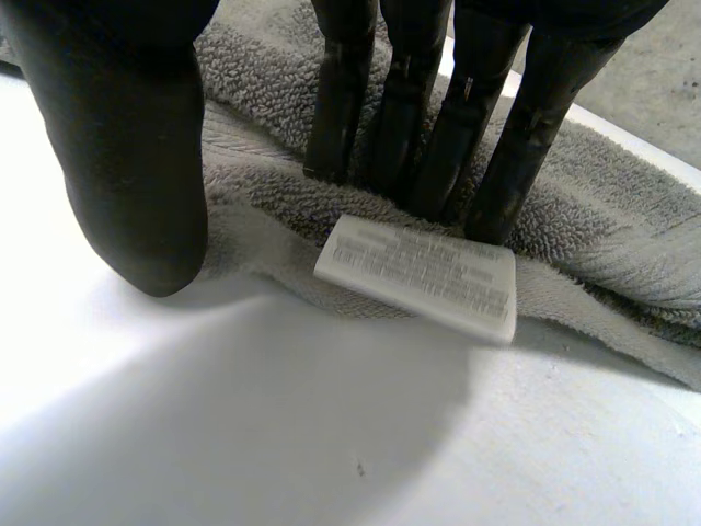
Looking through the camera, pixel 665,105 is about 541 millimetres away.
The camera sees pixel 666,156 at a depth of 534 millimetres.
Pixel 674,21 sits 514 millimetres from the camera.
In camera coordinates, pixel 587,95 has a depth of 592 millimetres.
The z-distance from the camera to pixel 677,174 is 481 millimetres.
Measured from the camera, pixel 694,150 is 534 millimetres away.
